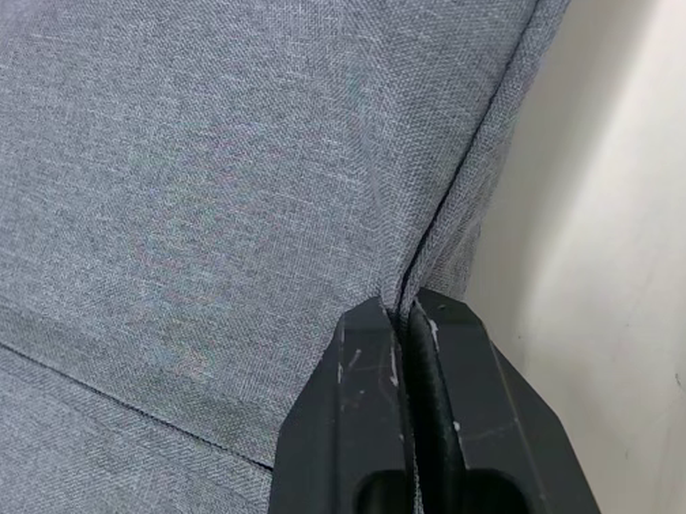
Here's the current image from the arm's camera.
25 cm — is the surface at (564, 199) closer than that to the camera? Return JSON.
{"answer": true}
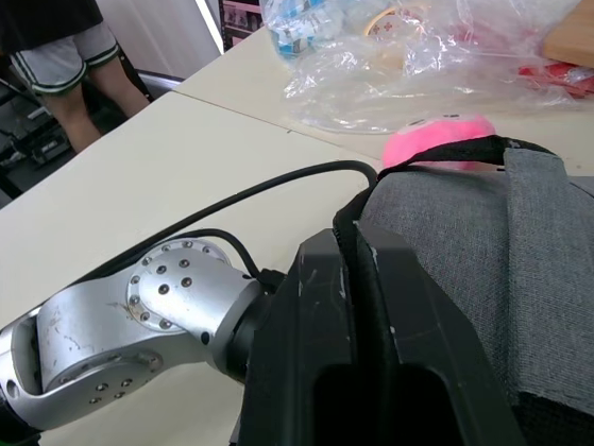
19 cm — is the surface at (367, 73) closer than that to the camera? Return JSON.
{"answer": false}
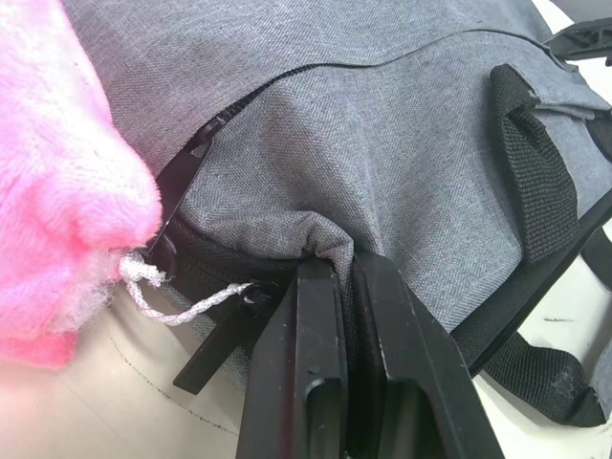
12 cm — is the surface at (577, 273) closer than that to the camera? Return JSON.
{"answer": false}
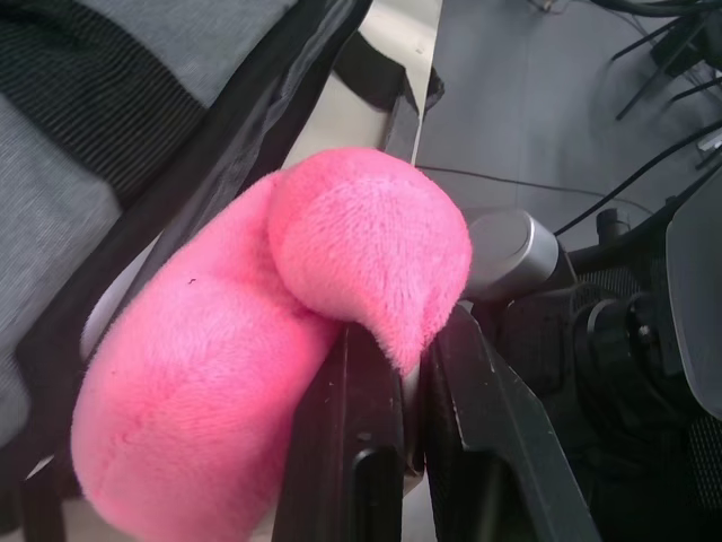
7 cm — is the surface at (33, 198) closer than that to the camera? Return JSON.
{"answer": false}
